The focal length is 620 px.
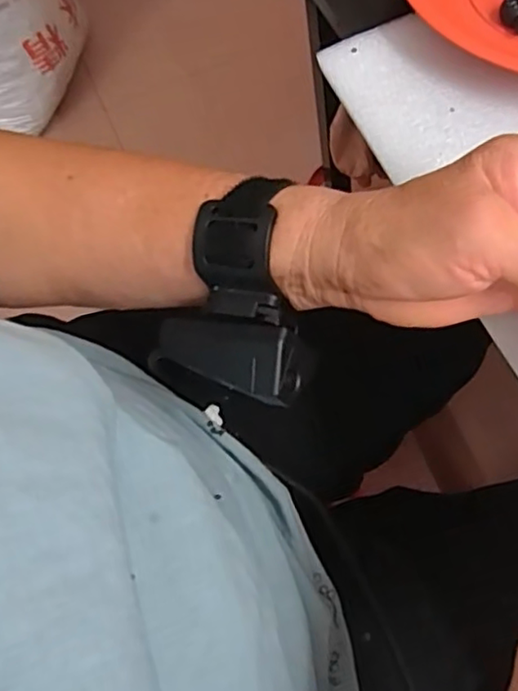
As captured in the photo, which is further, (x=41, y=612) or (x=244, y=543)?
(x=244, y=543)

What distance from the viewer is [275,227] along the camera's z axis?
262 mm

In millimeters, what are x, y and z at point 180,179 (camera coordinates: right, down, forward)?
(-34, -78, 292)

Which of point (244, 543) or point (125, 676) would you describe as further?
point (244, 543)

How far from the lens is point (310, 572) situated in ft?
1.247

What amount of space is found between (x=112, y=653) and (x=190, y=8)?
1.577 metres

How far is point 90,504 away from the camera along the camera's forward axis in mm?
238

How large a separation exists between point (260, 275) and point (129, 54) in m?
1.454

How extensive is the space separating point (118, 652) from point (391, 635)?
8.51 inches

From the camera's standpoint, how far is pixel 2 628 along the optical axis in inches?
8.17

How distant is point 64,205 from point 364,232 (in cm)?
14.7

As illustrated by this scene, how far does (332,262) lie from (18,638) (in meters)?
0.160

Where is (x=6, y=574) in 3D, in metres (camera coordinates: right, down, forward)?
(-0.072, 0.066, 0.212)

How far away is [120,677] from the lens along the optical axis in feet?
0.729

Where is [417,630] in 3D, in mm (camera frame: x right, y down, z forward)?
(101, 173, 395)

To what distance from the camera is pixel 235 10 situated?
149.7 centimetres

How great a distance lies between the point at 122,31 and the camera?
1507 millimetres

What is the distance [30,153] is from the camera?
31.3cm

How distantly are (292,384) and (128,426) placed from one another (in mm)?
76

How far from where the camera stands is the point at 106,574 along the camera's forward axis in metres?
0.232
